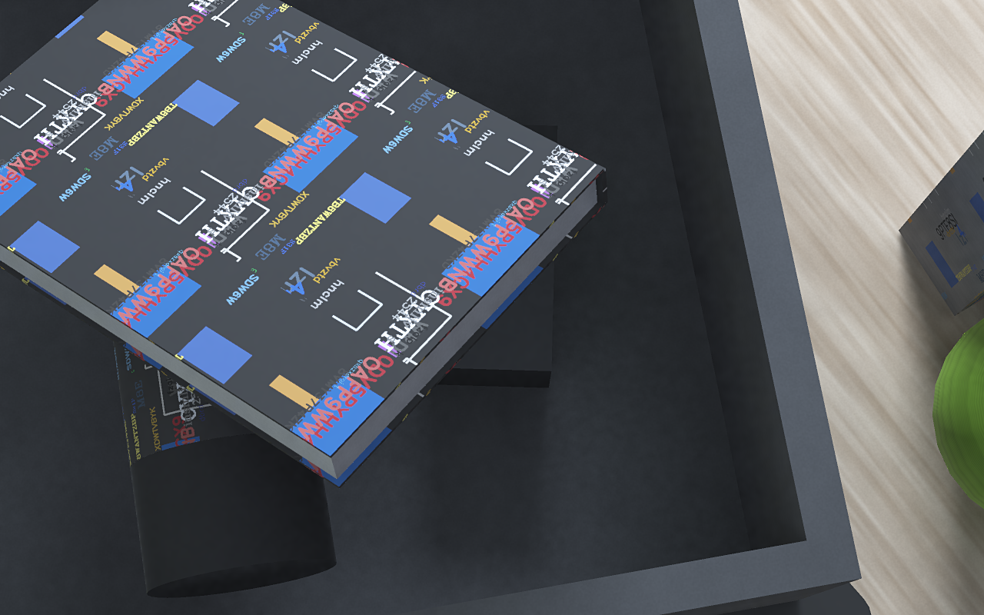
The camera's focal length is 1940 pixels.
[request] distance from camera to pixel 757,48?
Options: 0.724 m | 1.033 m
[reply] 0.724 m
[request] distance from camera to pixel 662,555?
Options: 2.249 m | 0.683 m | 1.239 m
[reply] 0.683 m
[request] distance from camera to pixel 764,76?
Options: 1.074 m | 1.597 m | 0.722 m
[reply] 0.722 m
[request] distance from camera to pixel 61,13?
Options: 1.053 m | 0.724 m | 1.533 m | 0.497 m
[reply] 0.724 m
